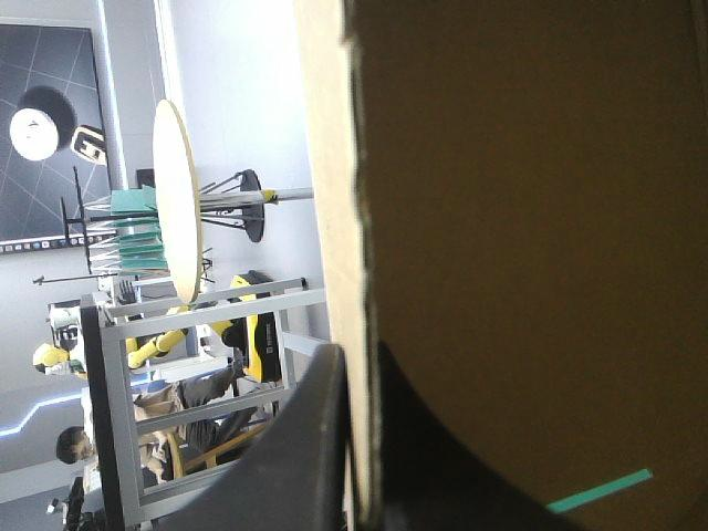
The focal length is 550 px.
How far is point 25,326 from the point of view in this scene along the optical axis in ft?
15.25

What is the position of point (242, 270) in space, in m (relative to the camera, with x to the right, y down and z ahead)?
(-0.734, 0.223, 3.770)

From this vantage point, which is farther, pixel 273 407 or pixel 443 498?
pixel 273 407

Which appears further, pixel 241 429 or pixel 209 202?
pixel 241 429

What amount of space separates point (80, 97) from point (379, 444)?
18.550 feet

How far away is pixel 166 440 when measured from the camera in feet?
10.38

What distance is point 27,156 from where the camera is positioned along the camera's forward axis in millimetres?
4813

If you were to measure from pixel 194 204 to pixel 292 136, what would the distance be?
105.1cm

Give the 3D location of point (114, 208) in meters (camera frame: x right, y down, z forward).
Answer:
(-1.437, -0.182, 3.371)

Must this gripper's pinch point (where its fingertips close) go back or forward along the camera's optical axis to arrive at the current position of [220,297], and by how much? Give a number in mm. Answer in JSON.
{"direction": "forward", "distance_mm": 2806}

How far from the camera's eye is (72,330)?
2854 mm

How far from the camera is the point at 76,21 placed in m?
5.03

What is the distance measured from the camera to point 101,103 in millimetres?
5064

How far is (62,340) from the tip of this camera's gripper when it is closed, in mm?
3127

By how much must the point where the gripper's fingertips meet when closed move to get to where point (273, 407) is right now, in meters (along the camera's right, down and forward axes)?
(-0.501, 1.092, 3.512)

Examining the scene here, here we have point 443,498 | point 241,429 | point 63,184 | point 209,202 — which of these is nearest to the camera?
point 443,498

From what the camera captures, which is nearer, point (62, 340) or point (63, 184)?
point (62, 340)

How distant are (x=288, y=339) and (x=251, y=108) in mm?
1399

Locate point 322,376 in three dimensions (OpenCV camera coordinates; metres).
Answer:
(-0.005, 0.025, 0.098)

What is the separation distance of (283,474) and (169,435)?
3.44 metres

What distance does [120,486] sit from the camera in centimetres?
159.2

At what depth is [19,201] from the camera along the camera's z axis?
4753mm

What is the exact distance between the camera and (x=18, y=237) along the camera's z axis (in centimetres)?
471.9

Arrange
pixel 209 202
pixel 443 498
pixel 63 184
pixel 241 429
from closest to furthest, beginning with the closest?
pixel 443 498 → pixel 209 202 → pixel 241 429 → pixel 63 184

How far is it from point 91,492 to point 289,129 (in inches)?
77.08

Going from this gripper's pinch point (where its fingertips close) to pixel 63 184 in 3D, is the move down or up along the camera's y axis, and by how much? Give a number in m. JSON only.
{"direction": "up", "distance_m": 0.512}

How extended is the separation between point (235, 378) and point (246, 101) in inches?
70.66
